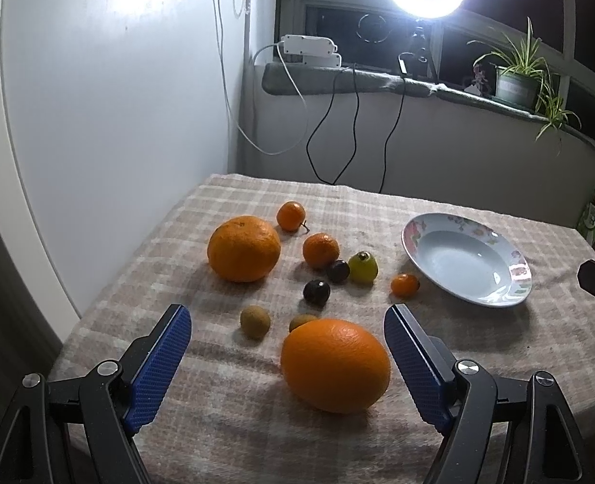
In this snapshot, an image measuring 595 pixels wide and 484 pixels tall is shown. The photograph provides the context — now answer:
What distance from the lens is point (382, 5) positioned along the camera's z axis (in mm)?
1017

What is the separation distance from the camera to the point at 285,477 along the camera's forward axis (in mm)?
146

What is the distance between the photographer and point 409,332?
0.094 m

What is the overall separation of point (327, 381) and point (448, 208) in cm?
41.9

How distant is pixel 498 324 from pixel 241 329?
0.260 m

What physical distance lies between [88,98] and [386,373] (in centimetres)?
34.8

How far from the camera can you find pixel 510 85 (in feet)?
1.941

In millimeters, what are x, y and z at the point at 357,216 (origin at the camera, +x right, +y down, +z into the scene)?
(87, -36, 419)

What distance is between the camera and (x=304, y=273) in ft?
1.039

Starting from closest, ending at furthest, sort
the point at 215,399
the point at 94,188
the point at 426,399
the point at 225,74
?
1. the point at 426,399
2. the point at 215,399
3. the point at 94,188
4. the point at 225,74

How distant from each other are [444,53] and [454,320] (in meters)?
1.419

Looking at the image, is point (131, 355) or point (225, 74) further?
point (225, 74)

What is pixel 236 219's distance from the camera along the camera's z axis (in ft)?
0.973

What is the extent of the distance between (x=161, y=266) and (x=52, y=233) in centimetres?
13.0

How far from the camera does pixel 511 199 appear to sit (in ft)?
2.347

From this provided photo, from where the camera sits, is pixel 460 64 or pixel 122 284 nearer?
pixel 122 284

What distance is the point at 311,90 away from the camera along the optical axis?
640 millimetres

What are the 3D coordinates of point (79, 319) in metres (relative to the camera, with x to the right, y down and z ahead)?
(-0.225, 0.083, 0.238)

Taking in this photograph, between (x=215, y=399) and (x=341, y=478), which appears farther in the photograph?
(x=215, y=399)

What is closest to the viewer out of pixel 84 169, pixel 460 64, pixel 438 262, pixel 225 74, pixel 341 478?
pixel 341 478

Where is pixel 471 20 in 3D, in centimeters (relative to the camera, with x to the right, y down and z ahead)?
(87.4, -107.0, 95.5)

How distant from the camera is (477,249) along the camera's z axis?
1.138 ft

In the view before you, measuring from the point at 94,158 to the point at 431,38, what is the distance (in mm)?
1493
